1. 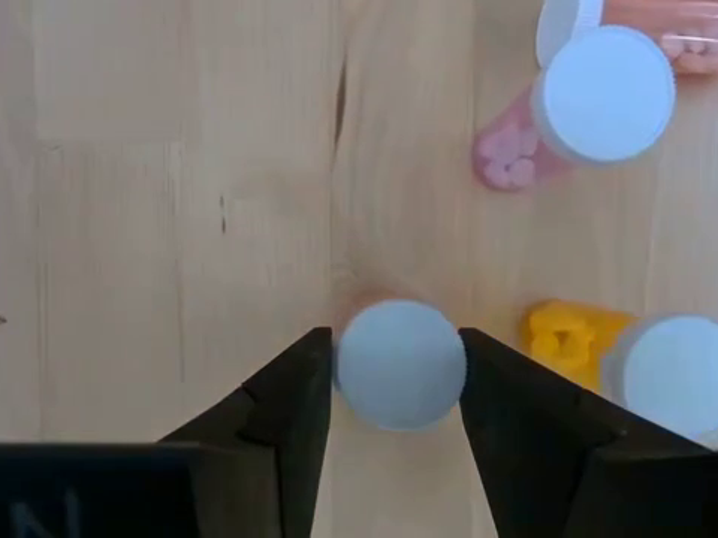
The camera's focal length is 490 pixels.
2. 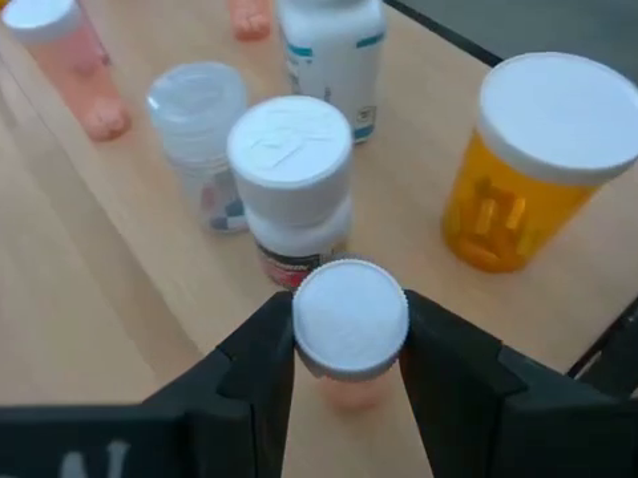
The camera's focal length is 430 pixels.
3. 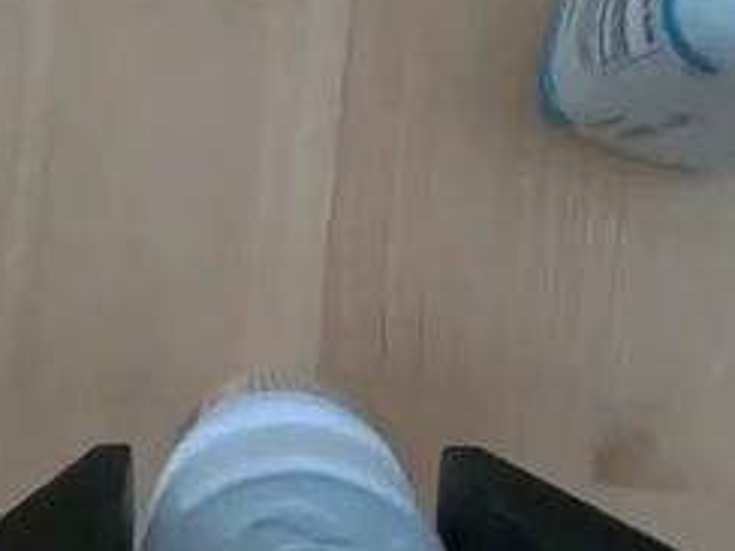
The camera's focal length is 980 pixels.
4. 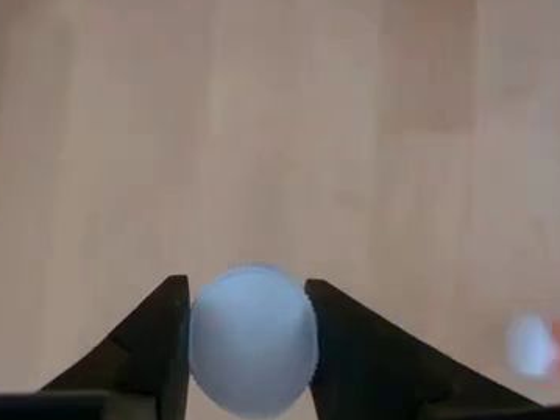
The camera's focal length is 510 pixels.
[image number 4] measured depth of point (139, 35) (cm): 32.2
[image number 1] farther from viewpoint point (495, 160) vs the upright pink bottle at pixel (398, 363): point (495, 160)
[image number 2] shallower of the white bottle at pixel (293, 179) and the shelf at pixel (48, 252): white bottle
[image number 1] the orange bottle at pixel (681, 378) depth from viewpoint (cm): 10.2
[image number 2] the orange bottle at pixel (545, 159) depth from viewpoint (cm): 11.2
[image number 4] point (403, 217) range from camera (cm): 31.1
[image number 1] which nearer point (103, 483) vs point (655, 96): point (103, 483)
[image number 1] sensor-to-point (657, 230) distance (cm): 20.1
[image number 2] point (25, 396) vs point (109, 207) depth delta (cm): 10.0
